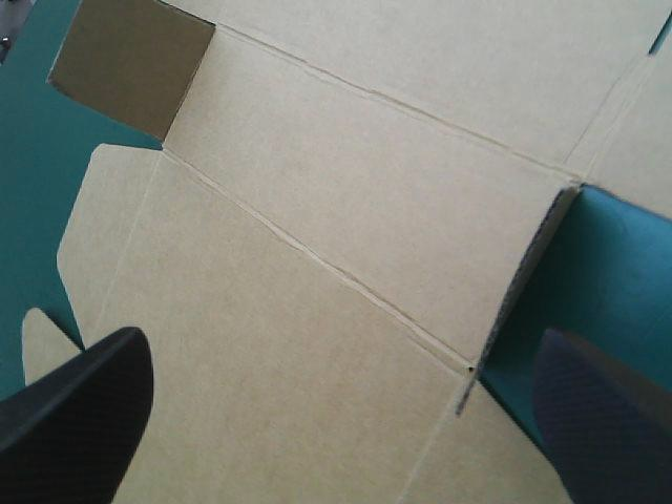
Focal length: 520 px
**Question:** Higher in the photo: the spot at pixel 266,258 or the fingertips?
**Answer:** the spot at pixel 266,258

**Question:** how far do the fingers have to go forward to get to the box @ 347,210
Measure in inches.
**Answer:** about 6.9 in

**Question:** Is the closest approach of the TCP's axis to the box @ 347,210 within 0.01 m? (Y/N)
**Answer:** N

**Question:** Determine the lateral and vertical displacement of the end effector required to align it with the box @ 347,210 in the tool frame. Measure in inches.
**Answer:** right by 0.2 in, then down by 0.9 in

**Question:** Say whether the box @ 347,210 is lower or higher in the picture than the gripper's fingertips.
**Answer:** higher

